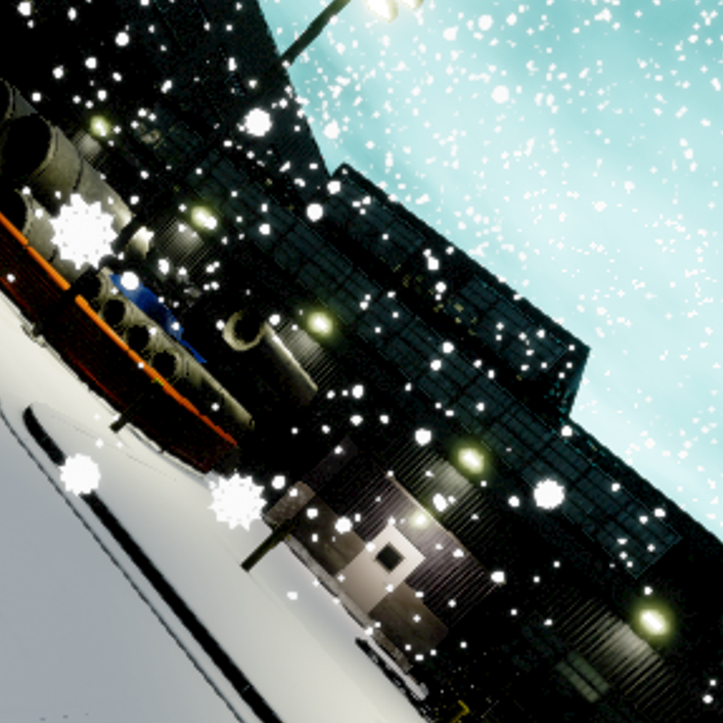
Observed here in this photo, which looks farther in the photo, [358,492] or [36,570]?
[358,492]

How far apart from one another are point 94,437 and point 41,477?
3049 mm

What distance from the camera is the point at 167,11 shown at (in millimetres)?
36573

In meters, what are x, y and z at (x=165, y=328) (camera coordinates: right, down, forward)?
(-5.68, -0.92, 22.89)

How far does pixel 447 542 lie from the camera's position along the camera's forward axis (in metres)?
24.4

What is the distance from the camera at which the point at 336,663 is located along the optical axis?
44.4 ft

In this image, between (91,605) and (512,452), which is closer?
(91,605)

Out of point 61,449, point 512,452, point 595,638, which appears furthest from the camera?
point 512,452

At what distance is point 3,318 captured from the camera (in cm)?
1536

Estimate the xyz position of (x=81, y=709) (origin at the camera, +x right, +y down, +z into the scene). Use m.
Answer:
(-2.06, 2.58, 5.44)

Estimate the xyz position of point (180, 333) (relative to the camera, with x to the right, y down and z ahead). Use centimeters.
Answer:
(-547, -80, 2387)

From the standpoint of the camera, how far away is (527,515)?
22331 mm

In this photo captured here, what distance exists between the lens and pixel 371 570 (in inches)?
965

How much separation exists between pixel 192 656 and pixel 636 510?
16183 mm

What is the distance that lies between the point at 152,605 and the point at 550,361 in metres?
20.1

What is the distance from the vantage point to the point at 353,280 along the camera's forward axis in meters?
25.9

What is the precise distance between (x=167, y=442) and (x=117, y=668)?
11.4 metres

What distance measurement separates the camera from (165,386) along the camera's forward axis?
16893mm

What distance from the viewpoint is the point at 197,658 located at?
836 centimetres

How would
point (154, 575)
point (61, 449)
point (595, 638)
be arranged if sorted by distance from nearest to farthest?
point (154, 575)
point (61, 449)
point (595, 638)

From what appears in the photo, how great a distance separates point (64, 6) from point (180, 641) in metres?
30.9

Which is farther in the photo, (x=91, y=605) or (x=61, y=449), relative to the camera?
(x=61, y=449)

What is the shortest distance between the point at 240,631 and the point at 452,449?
13884 millimetres
